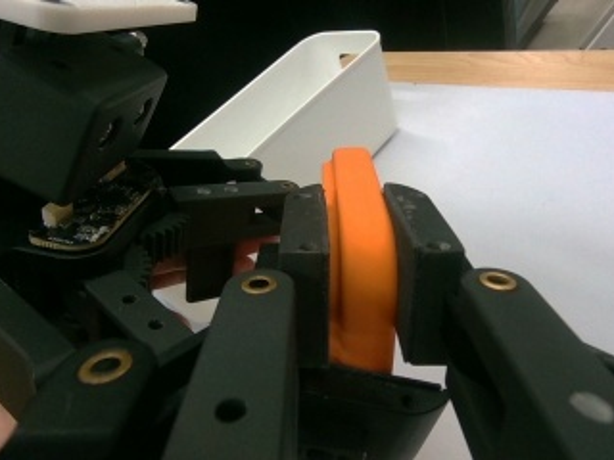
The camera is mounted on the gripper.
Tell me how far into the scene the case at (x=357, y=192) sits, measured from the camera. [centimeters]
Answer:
10.2
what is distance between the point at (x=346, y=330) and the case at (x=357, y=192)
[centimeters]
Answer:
3.3
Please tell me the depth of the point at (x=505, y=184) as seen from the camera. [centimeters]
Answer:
31.0
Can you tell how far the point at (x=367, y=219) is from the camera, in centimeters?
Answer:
9.2
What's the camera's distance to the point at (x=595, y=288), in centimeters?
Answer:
23.1
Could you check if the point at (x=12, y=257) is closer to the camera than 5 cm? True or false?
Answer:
false
